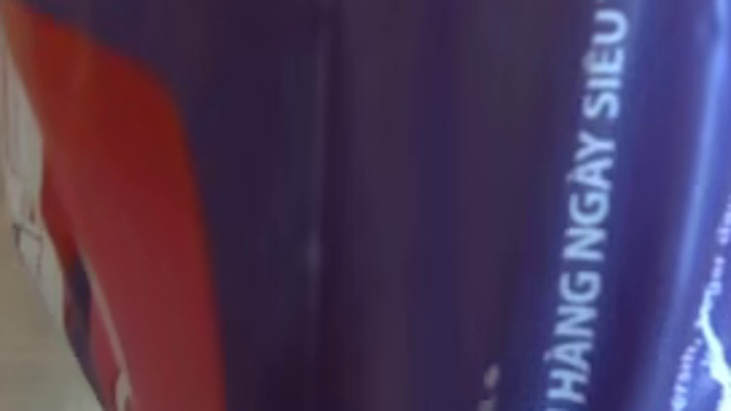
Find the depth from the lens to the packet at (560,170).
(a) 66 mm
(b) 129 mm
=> (a) 66 mm
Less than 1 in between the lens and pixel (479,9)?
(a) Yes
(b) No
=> (b) No
